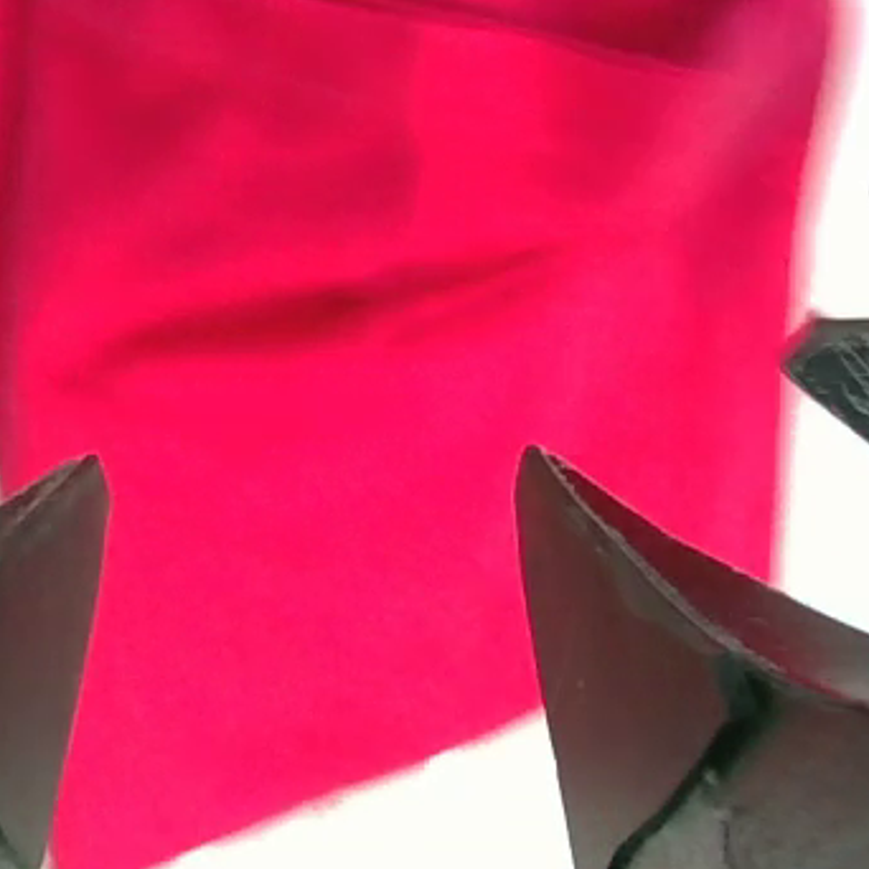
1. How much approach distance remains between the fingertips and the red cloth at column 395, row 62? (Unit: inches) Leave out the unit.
3.7
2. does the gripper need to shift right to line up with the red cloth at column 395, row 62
yep
